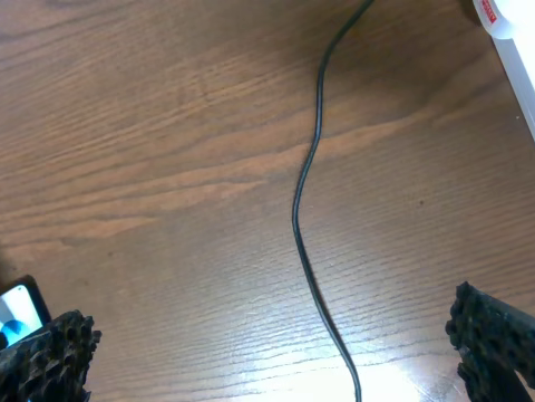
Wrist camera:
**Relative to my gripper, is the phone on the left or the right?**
Left.

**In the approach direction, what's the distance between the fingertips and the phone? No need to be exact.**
~195 millimeters.

